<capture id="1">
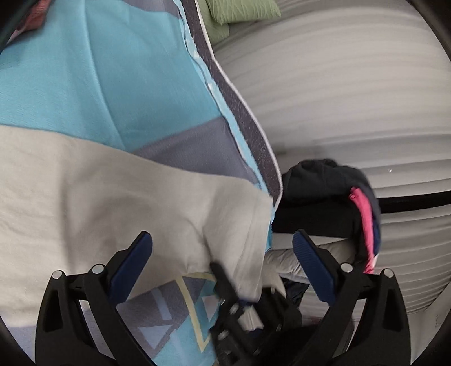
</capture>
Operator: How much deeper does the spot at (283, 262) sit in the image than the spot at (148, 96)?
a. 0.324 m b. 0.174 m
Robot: a
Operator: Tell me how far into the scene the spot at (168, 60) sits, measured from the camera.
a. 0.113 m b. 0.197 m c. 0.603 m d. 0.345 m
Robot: b
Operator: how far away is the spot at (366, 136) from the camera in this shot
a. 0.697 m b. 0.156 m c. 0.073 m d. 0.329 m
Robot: a
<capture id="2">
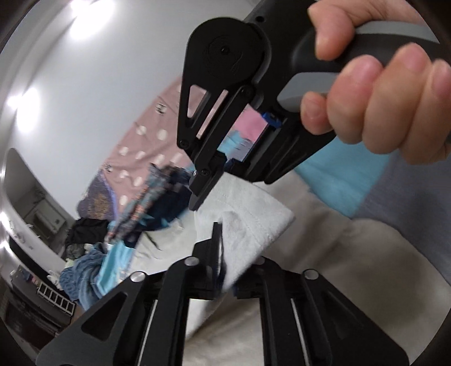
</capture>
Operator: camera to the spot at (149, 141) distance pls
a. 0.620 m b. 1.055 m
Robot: b
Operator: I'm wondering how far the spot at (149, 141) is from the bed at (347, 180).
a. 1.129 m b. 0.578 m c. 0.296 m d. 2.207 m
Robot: a
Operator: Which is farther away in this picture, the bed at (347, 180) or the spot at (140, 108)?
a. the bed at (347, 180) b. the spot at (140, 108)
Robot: b
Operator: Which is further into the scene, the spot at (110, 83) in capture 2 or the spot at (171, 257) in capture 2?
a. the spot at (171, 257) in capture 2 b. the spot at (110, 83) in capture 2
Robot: b
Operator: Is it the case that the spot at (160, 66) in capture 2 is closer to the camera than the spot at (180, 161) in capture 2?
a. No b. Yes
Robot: a
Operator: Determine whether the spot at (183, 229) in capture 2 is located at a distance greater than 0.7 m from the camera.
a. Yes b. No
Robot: b
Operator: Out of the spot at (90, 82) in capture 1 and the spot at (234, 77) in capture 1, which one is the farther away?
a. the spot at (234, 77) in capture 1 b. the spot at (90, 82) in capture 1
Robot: a
